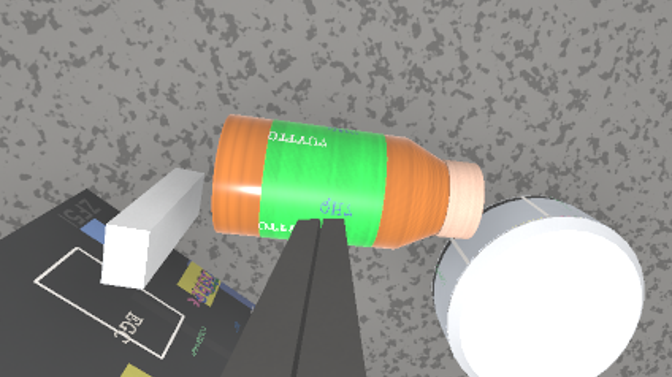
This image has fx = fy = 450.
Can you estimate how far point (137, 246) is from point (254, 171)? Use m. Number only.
0.039
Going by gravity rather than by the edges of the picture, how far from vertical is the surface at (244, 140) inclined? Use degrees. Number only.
41
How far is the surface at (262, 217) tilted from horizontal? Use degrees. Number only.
23
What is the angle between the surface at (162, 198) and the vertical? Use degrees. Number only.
0
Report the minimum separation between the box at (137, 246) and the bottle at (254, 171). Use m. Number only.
0.012
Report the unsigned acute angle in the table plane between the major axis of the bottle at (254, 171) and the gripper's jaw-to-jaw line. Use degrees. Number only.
9
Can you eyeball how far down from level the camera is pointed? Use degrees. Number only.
73
